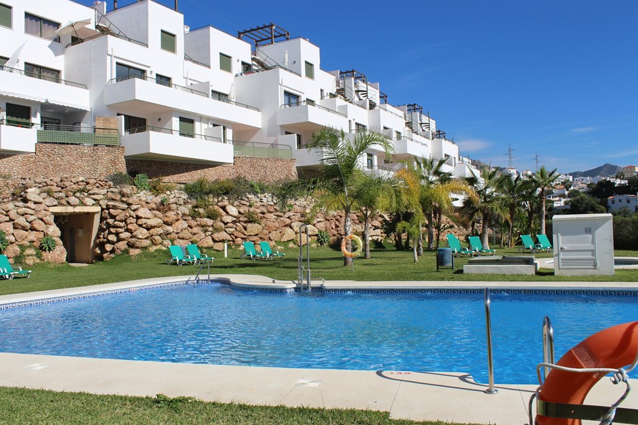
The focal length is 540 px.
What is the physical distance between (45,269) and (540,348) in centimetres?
1872

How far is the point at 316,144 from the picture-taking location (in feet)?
67.5

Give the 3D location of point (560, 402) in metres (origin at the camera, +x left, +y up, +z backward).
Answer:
(-1.36, -1.07, -3.05)

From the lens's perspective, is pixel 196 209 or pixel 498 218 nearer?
pixel 196 209

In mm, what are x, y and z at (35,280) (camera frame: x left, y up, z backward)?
(9098, -2179, -17181)

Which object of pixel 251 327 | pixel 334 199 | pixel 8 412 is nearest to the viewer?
pixel 8 412

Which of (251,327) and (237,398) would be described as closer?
(237,398)

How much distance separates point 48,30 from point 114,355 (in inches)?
980

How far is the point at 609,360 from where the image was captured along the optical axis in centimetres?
295

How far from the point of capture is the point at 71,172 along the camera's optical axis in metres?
24.5

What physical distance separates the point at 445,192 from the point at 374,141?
7833 mm

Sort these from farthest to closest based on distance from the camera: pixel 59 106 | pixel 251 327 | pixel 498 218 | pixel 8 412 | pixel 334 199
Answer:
pixel 498 218 → pixel 59 106 → pixel 334 199 → pixel 251 327 → pixel 8 412

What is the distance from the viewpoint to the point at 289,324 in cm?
1063

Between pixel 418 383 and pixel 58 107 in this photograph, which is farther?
pixel 58 107

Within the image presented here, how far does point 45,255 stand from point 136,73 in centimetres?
1131

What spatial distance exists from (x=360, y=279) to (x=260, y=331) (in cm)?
626

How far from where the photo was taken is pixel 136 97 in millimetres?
26371

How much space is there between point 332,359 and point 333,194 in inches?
520

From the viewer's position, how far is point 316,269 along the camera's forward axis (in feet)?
63.6

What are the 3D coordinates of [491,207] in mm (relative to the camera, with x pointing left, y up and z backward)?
(-10521, 283, -33108)

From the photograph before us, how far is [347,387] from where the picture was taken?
554 centimetres

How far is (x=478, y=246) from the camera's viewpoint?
27.6 m

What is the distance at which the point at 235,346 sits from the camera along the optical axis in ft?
29.3
